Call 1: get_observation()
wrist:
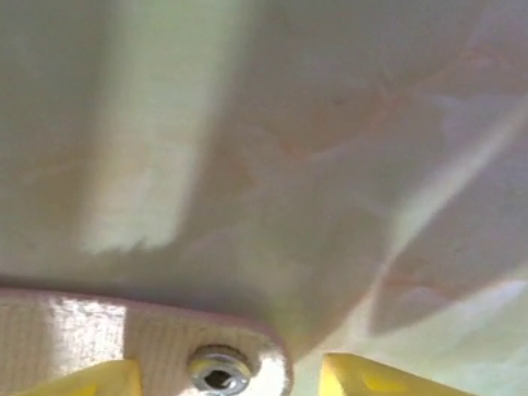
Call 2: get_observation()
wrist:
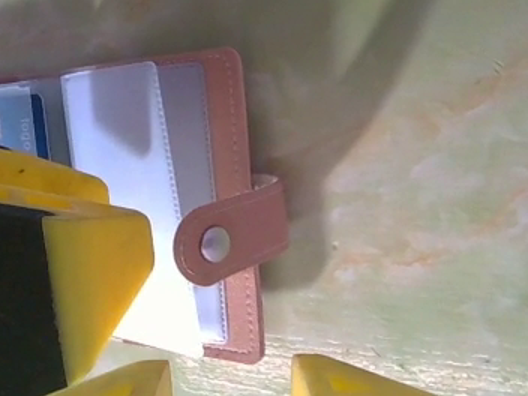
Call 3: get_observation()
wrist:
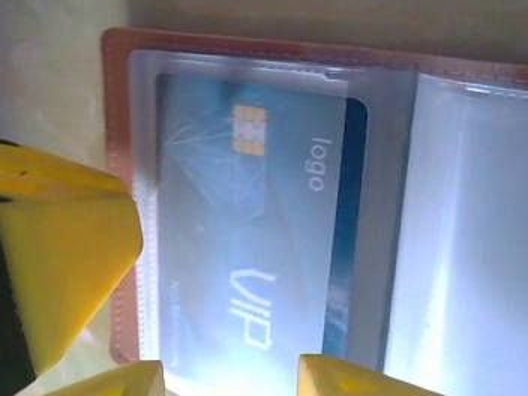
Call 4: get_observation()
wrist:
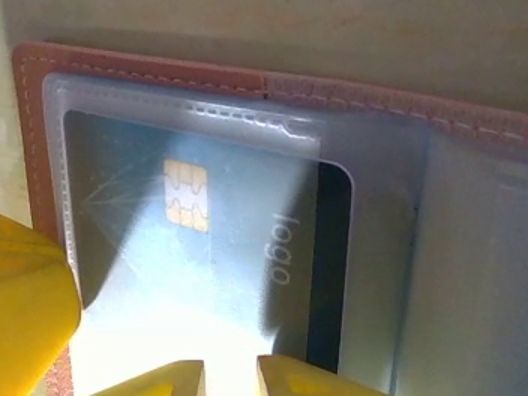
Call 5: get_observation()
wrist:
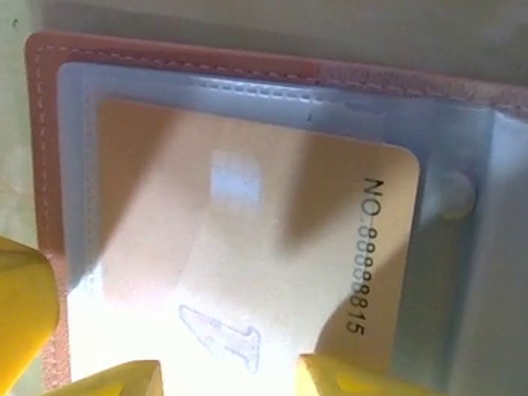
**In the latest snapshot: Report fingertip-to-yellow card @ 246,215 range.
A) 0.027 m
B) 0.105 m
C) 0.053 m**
A

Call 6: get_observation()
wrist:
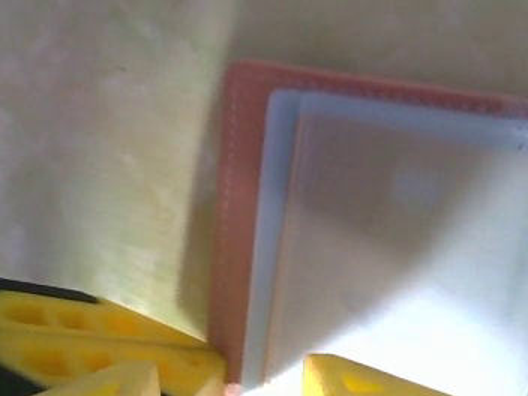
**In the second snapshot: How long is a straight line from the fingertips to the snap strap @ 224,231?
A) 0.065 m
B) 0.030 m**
A

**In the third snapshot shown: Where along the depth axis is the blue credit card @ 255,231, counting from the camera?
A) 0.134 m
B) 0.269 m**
A

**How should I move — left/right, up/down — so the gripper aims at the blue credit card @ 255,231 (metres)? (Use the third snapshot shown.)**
right by 0.006 m, up by 0.001 m

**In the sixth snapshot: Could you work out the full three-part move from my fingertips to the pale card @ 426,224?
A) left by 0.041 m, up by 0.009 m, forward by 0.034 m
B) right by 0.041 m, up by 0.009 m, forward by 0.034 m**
B

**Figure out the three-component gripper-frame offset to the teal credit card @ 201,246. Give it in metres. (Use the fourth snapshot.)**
left by 0.005 m, up by 0.016 m, forward by 0.016 m

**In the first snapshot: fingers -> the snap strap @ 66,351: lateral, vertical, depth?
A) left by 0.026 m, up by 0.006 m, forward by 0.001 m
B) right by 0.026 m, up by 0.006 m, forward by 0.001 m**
A

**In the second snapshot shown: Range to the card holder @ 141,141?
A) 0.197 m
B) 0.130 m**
A

